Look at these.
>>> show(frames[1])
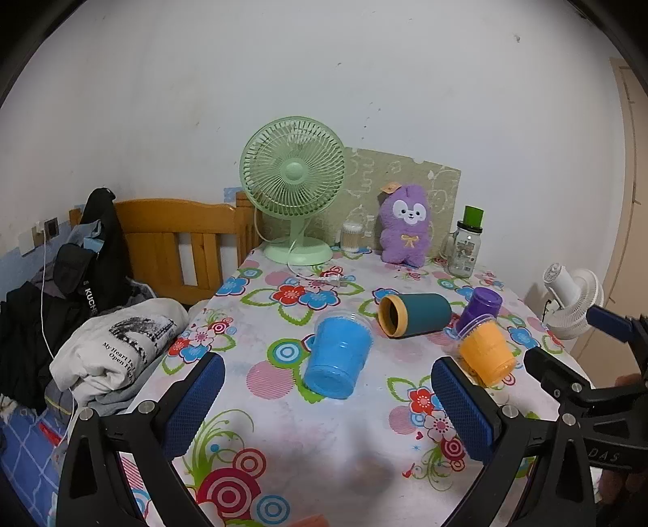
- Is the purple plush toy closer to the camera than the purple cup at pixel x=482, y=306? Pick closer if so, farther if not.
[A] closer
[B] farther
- B
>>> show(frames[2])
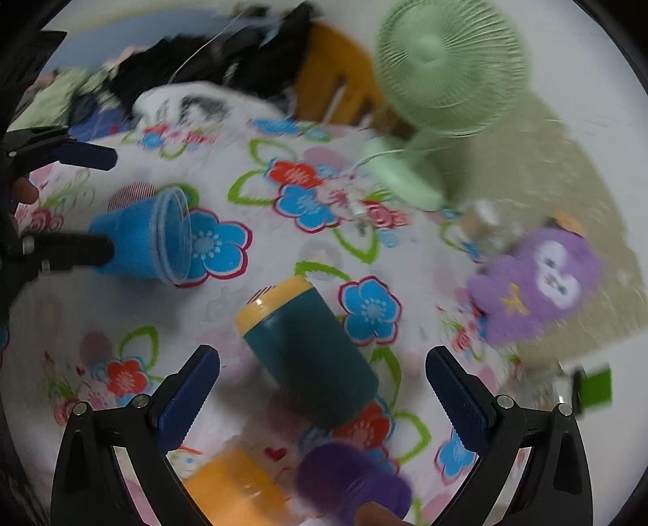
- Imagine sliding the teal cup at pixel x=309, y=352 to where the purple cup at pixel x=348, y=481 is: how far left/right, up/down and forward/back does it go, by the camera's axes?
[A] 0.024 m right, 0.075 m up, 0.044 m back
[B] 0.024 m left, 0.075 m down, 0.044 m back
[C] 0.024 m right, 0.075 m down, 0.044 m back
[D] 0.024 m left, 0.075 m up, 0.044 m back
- C
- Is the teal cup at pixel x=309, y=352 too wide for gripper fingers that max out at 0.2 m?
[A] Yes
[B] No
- B
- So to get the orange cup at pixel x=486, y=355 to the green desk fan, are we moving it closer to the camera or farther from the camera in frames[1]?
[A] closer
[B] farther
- B
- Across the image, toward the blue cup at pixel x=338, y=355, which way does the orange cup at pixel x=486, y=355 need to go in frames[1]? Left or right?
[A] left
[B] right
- A
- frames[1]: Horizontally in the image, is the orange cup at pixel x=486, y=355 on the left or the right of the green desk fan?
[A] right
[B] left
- A
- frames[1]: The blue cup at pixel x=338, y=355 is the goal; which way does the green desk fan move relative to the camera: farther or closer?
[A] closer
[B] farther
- A
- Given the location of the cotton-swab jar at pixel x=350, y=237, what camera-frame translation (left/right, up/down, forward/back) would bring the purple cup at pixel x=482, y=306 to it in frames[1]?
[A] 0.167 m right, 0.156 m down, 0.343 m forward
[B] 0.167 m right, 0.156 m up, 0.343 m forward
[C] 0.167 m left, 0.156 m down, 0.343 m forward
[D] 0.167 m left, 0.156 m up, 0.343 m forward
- D
